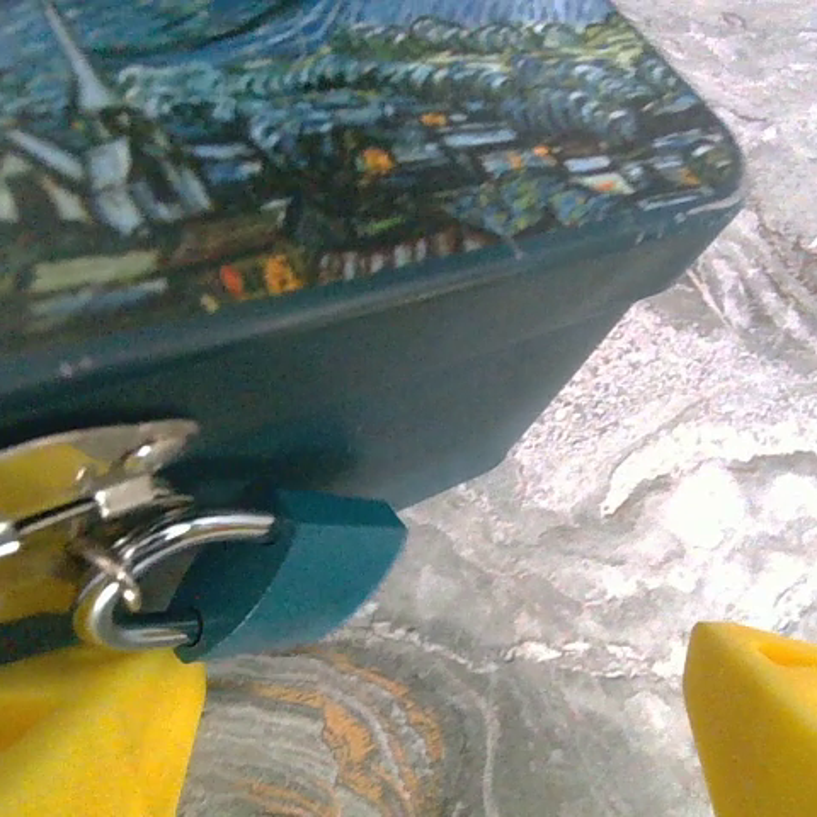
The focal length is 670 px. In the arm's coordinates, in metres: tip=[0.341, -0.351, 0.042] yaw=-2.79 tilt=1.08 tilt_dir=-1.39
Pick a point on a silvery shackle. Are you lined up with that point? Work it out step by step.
Silvery shackle: at (162, 554)
Going straight down, the gripper lands at: (403, 693)
Offset right in the image ≈ -0.038 m
Offset up in the image ≈ 0.002 m
Image right, in the arm's axes = (cos(yaw), sin(yaw)) = (cos(-2.79), sin(-2.79)) = (-0.939, -0.344)
Image up, in the arm's axes = (-sin(yaw), cos(yaw)) = (0.344, -0.939)
Move = offset right * image right + offset up * image up = -0.038 * (-0.939, -0.344) + 0.002 * (0.344, -0.939) = (0.036, 0.011) m
New position = tip + move = (0.341, -0.351) + (0.036, 0.011) = (0.377, -0.340) m
Length of the move = sqrt(0.036^2 + 0.011^2) = 0.038 m
Lined up (within 0.02 m)? 0.038 >= 0.02, so no
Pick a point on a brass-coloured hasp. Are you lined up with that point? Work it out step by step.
Brass-coloured hasp: at (45, 494)
Going straight down, the gripper lands at: (403, 693)
Offset right in the image ≈ -0.045 m
Offset up in the image ≈ 0.000 m
Image right, in the arm's axes = (cos(yaw), sin(yaw)) = (cos(-2.79), sin(-2.79)) = (-0.939, -0.344)
Image up, in the arm's axes = (-sin(yaw), cos(yaw)) = (0.344, -0.939)
Move = offset right * image right + offset up * image up = -0.045 * (-0.939, -0.344) + 0.000 * (0.344, -0.939) = (0.042, 0.015) m
New position = tip + move = (0.341, -0.351) + (0.042, 0.015) = (0.383, -0.336) m
Length of the move = sqrt(0.042^2 + 0.015^2) = 0.045 m
Lined up (within 0.02 m)? 0.045 >= 0.02, so no
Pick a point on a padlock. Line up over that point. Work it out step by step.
Padlock: at (298, 571)
Going straight down, the gripper lands at: (403, 693)
Offset right in the image ≈ -0.022 m
Offset up in the image ≈ 0.006 m
Image right, in the arm's axes = (cos(yaw), sin(yaw)) = (cos(-2.79), sin(-2.79)) = (-0.939, -0.344)
Image up, in the arm's axes = (-sin(yaw), cos(yaw)) = (0.344, -0.939)
Move = offset right * image right + offset up * image up = -0.022 * (-0.939, -0.344) + 0.006 * (0.344, -0.939) = (0.023, 0.002) m
New position = tip + move = (0.341, -0.351) + (0.023, 0.002) = (0.364, -0.349) m
Length of the move = sqrt(0.023^2 + 0.002^2) = 0.023 m
Already lined up (within 0.02 m)? 0.023 >= 0.02, so no
